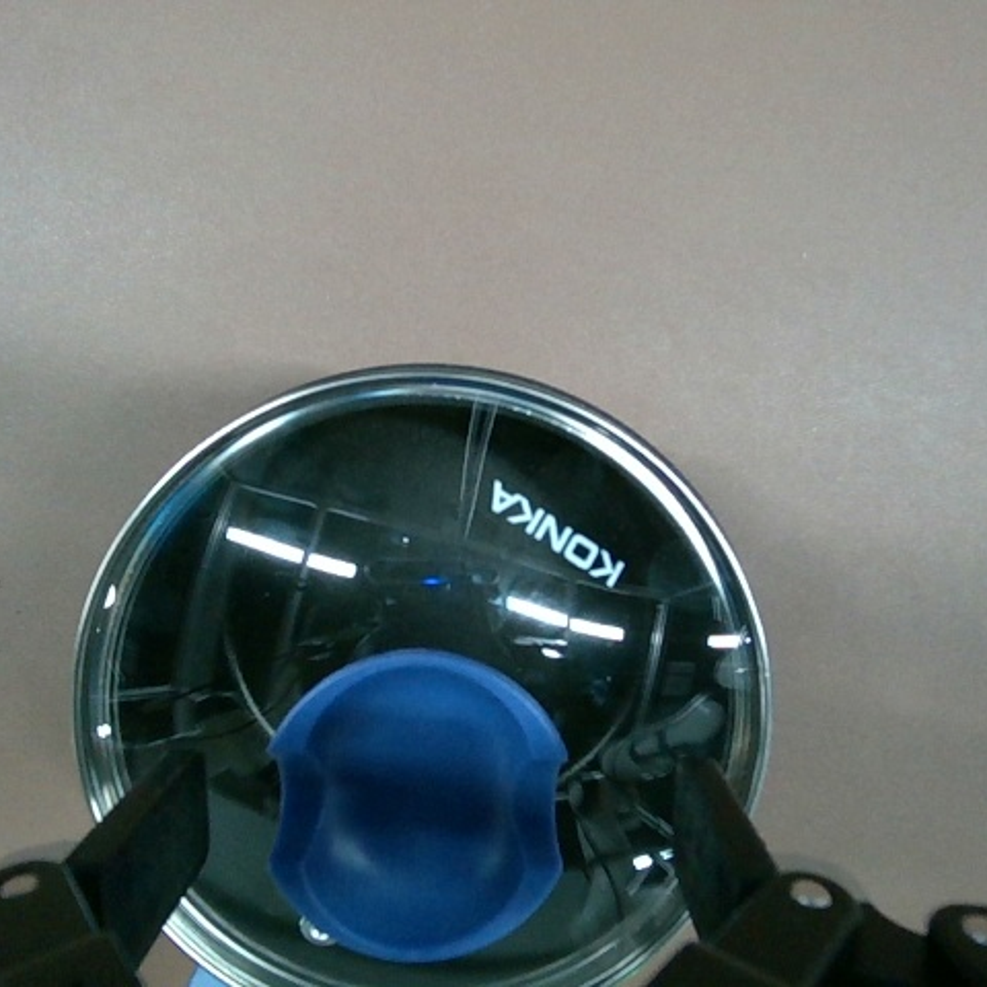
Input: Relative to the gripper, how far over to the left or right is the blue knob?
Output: Left: 0.3 centimeters.
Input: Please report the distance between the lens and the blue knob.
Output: 14.8 centimeters.
